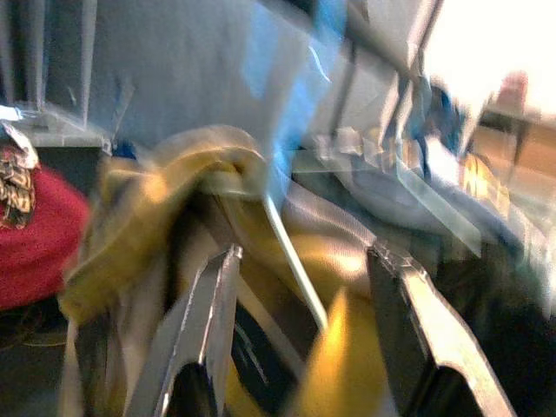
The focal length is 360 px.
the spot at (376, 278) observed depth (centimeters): 10.0
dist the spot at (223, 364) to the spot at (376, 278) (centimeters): 4.7
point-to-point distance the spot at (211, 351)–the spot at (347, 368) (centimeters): 4.6
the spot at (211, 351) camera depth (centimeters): 7.3
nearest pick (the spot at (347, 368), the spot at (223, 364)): spot at (223, 364)
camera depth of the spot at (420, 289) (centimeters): 8.2
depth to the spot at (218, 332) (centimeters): 7.8
